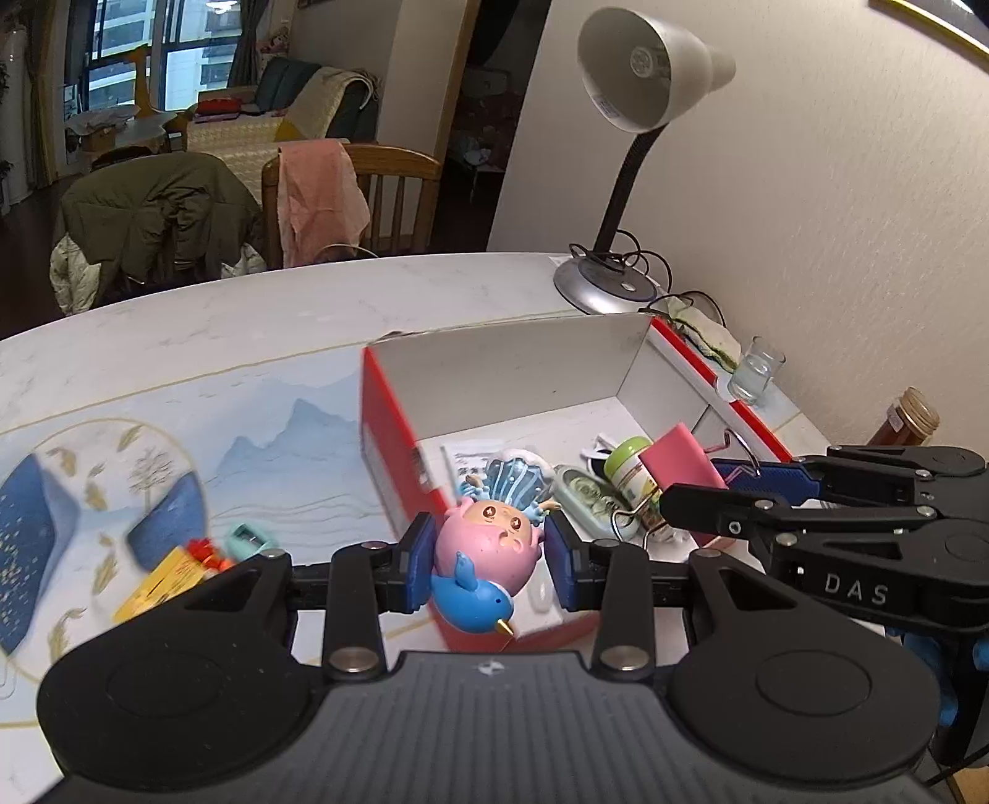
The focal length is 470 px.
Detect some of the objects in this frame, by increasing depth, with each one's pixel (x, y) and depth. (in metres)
1. pink block: [675, 457]; 0.186 m
2. yellow packet: [178, 572]; 0.232 m
3. desk lamp: [641, 72]; 0.373 m
4. red and white box: [548, 386]; 0.432 m
5. clear glass cup: [761, 361]; 0.533 m
6. dark green jacket: [145, 219]; 0.849 m
7. wooden chair: [372, 163]; 1.017 m

